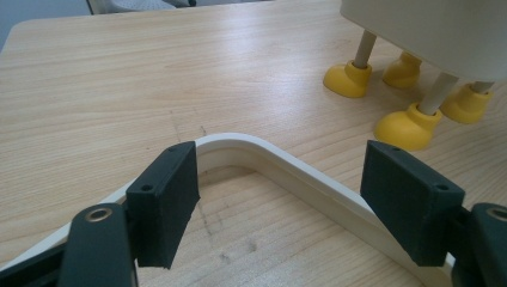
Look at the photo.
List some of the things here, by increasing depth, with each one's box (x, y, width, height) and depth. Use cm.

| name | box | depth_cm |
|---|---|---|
| white toy with yellow feet | [324, 0, 183, 151] | 15.0 |
| white plastic frame | [2, 133, 451, 154] | 15.1 |

